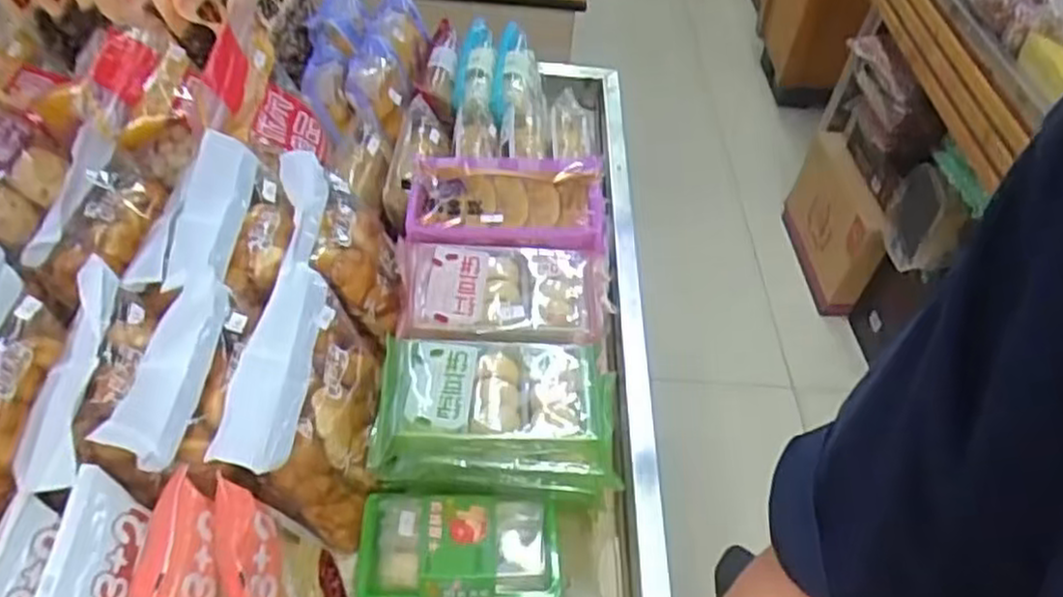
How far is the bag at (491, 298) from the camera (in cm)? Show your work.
Edges: (403, 287), (604, 295)
Physical size ≈ 17.9 cm
Size in the image = √((604 − 403)² + (295 − 287)²) = 201 px
Focal length ≈ 750 px
Distance from the camera = focal length × physical size / size in the image = 750 × 17.9 / 201 = 66.8 cm
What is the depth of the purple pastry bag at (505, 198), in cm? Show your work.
Edges: (407, 201), (603, 205)
Physical size ≈ 18.8 cm
Size in the image = √((603 − 407)² + (205 − 201)²) = 196 px
Distance from the camera = focal length × physical size / size in the image = 750 × 18.8 / 196 = 71.9 cm
